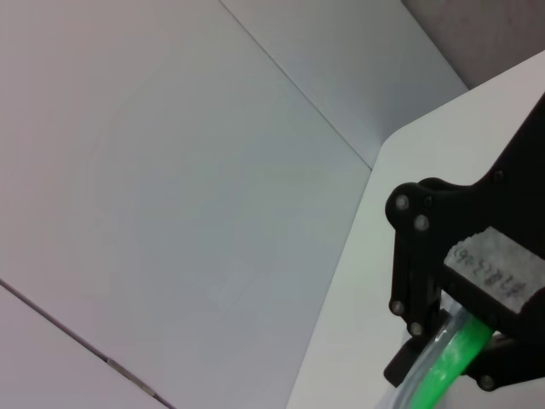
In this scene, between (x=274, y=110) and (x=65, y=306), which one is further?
(x=274, y=110)

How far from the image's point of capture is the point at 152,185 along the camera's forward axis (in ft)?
1.635

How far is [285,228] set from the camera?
1.898 ft

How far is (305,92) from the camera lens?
656mm

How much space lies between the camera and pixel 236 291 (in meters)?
0.517

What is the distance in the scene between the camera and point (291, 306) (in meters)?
0.554

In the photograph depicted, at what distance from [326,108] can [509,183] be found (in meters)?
0.562

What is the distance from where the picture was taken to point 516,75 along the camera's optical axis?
52.9 centimetres

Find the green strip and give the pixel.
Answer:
[450,362]

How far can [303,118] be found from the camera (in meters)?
0.642

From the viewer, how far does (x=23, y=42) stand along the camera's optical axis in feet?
1.520

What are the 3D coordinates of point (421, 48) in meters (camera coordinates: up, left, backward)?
(0.253, -0.247, -0.838)

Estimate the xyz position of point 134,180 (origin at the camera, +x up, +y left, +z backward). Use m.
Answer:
(0.025, 0.125, -0.489)

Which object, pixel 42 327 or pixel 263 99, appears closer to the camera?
pixel 42 327

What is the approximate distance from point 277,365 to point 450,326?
41.2 cm

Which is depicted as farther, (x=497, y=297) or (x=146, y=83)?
(x=146, y=83)

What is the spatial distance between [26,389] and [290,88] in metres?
0.434

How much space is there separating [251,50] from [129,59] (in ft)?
0.523
